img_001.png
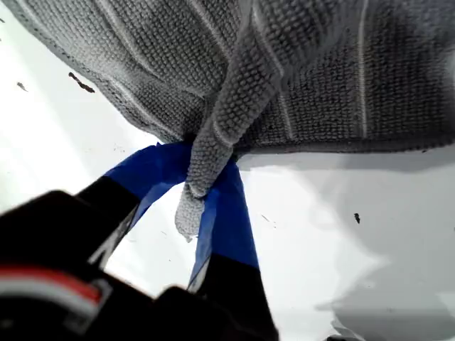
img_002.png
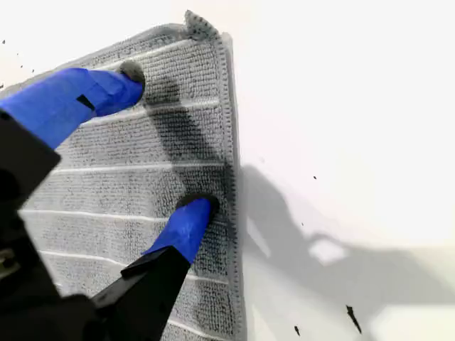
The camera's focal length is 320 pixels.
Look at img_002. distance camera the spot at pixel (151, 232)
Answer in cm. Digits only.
14.8
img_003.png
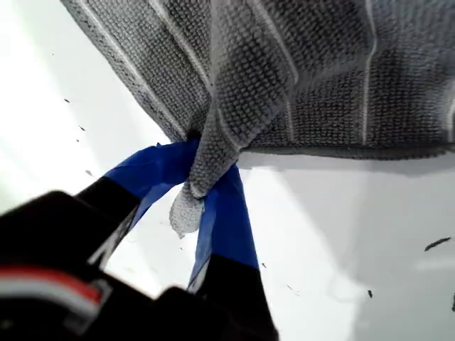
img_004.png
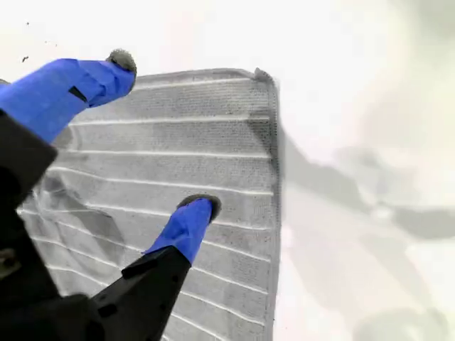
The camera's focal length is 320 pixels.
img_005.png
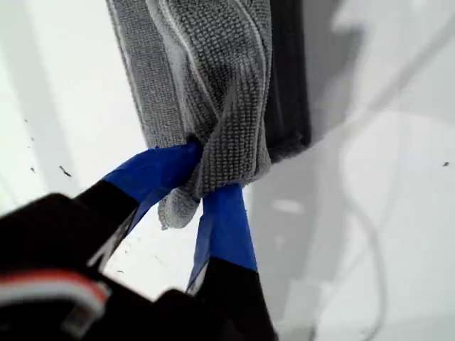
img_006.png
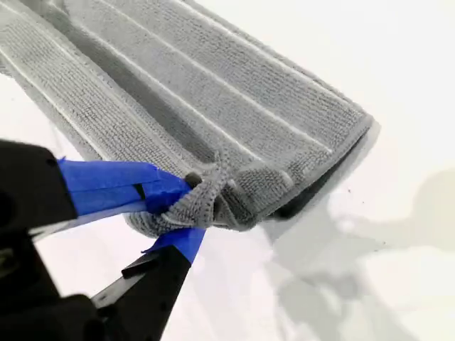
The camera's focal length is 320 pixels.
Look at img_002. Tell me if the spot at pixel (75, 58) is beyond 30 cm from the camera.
No
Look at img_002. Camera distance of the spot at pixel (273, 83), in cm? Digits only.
11.1
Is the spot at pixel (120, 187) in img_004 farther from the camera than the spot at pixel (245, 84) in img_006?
Yes
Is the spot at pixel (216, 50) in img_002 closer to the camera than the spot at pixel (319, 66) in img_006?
Yes
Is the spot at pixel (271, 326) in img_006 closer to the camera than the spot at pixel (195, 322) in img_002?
No
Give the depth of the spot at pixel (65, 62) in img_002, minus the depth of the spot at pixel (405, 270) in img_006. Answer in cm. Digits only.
-2.8
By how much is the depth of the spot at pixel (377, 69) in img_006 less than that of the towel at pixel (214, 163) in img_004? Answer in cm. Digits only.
5.0
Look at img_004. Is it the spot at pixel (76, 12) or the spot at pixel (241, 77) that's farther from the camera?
spot at pixel (76, 12)
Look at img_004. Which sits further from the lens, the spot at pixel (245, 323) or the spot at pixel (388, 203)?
spot at pixel (245, 323)
